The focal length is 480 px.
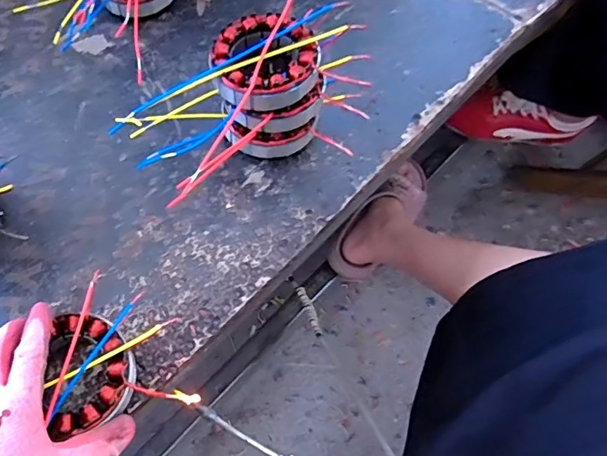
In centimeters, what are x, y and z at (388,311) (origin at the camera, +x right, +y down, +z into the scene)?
(15.5, 16.3, 97.9)

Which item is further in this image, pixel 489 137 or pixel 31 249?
pixel 489 137

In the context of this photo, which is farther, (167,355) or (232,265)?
(232,265)

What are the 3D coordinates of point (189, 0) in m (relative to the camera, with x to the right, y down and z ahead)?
(-0.134, -0.260, 0.545)

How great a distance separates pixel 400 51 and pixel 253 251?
11.02 inches

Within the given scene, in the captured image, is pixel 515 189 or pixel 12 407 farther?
pixel 515 189

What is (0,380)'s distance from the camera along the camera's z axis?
0.266m

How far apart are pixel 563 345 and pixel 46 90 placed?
21.92 inches

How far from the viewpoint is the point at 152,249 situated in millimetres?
394

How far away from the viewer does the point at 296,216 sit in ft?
1.399

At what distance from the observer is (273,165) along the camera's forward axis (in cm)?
45.0

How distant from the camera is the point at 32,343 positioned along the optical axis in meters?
0.288

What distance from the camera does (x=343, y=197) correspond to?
17.45 inches

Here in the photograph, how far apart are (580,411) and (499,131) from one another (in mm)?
642

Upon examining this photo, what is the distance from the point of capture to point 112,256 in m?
0.386

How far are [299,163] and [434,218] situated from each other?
68.6cm

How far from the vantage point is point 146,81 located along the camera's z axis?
48.3 cm

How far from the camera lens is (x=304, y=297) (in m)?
0.677

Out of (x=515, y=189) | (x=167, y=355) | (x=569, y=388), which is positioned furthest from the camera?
(x=515, y=189)

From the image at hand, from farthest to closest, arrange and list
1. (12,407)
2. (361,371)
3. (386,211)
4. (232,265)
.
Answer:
(361,371) → (386,211) → (232,265) → (12,407)

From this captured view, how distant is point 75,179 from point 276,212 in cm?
18.8

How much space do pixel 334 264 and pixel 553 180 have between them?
1.685 feet

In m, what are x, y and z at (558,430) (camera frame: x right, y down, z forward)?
(0.210, 0.174, 0.453)
